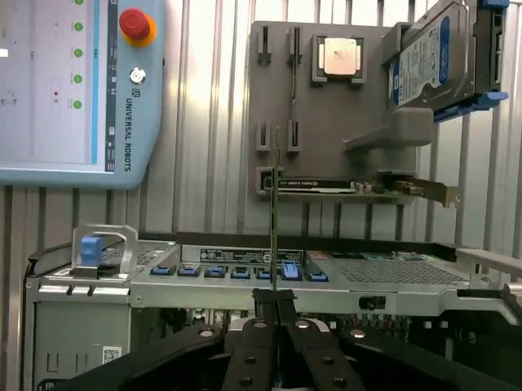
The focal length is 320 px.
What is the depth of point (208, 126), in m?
0.391
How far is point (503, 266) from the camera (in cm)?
28.5
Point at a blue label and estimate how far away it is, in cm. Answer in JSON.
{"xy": [444, 24], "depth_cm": 27.9}
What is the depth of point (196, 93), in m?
0.389
